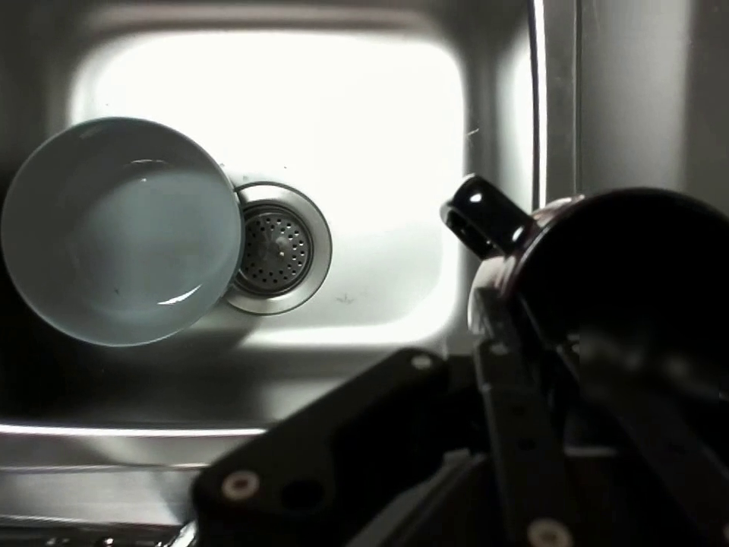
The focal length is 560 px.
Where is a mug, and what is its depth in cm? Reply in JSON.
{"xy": [660, 258], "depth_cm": 18.9}
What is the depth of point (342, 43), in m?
0.498
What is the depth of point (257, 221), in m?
0.502
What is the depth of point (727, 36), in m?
0.364
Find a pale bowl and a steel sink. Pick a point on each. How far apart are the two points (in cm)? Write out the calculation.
Pale bowl: at (116, 235), depth ≈ 49.1 cm
Steel sink: at (394, 289), depth ≈ 50.5 cm
Gap across the image ≈ 25.0 cm
Depth gap = 50.5 - 49.1 = 1.4 cm
Distance = sqrt(gap across the image^2 + depth gap^2) = sqrt(25.0^2 + 1.4^2) = 25.0 cm
